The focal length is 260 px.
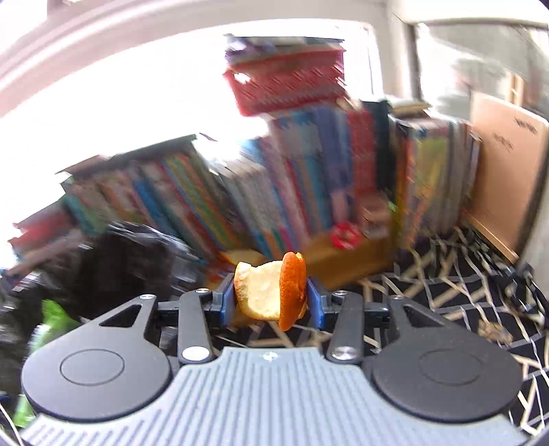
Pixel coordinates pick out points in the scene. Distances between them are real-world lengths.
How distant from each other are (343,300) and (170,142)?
0.325m

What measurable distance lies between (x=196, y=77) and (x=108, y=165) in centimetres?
25.4

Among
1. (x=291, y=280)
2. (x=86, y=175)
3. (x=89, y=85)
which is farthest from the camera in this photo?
(x=89, y=85)

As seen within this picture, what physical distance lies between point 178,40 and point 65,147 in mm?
335

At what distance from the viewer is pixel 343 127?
1.242ft

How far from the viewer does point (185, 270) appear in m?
0.199

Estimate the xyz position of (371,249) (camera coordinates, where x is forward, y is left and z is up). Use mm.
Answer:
(448, -184, -55)

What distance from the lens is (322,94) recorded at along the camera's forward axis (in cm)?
36.2

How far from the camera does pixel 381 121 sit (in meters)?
0.376

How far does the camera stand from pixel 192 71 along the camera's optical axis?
0.423 meters

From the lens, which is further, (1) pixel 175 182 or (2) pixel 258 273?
(1) pixel 175 182

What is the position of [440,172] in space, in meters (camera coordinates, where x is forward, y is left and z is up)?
(0.390, -0.308, 0.086)

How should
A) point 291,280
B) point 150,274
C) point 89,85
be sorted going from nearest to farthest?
point 291,280 → point 150,274 → point 89,85

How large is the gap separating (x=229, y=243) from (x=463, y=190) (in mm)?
476

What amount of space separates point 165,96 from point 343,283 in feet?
1.646

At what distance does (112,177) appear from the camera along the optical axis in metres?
0.326

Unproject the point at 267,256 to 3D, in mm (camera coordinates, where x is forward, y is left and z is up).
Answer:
(418, 9, -59)

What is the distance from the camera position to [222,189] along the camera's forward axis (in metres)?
0.391

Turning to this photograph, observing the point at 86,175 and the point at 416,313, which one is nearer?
the point at 416,313

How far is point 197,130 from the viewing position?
1.113ft

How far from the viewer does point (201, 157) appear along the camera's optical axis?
0.363 meters

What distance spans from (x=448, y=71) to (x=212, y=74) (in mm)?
546
